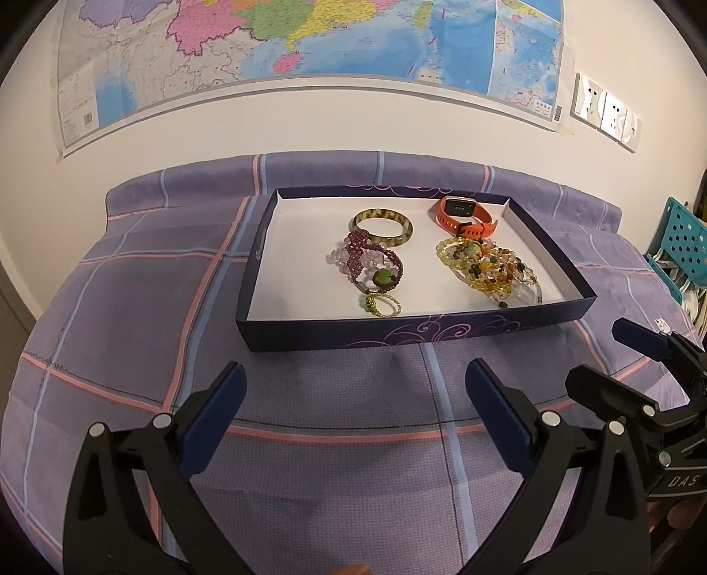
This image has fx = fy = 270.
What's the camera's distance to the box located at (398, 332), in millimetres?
Looks like 167 millimetres.
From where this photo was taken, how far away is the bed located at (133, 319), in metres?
Somewhere near 0.172 metres.
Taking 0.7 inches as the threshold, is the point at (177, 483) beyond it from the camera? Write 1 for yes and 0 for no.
1
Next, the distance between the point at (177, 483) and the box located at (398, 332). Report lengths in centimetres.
14.5 centimetres
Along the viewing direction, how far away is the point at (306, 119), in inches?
The point at (306, 119) sits about 12.5 inches away.
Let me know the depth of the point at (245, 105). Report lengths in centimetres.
Close to 29.3 centimetres.
